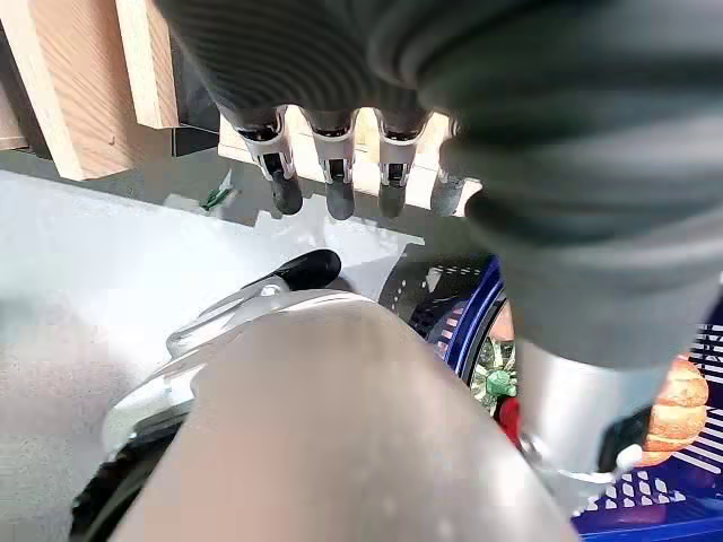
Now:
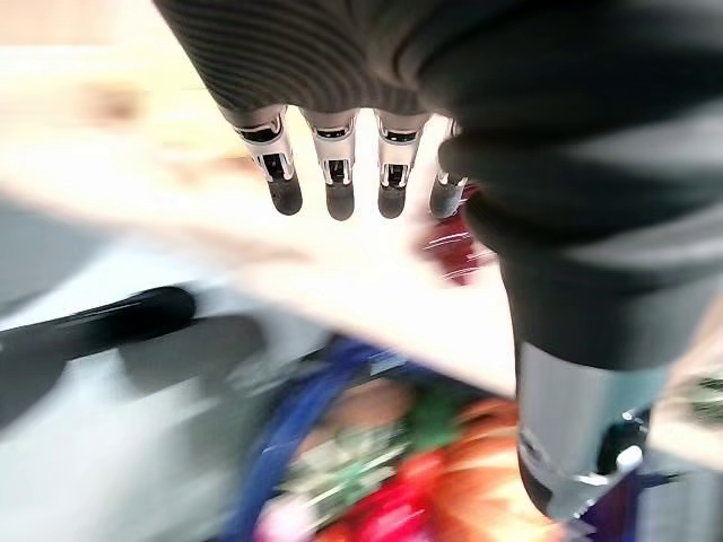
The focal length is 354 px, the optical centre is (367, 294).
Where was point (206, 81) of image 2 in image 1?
on the gripper
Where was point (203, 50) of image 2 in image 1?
on the gripper
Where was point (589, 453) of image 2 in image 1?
on the gripper
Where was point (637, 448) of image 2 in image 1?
on the gripper
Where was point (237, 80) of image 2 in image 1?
on the gripper
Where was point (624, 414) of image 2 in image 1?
on the gripper
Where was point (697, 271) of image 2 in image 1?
on the gripper
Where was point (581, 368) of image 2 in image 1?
on the gripper
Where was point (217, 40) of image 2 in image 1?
on the gripper
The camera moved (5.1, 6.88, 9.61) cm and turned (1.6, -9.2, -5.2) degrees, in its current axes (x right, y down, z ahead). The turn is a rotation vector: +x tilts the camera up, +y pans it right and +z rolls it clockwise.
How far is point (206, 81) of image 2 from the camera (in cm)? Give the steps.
Match in image 1: it moves with the camera, so can't triangulate
Estimated depth ≈ 7.8 cm
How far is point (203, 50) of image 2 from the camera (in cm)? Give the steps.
Match in image 1: it moves with the camera, so can't triangulate
Estimated depth ≈ 6.7 cm
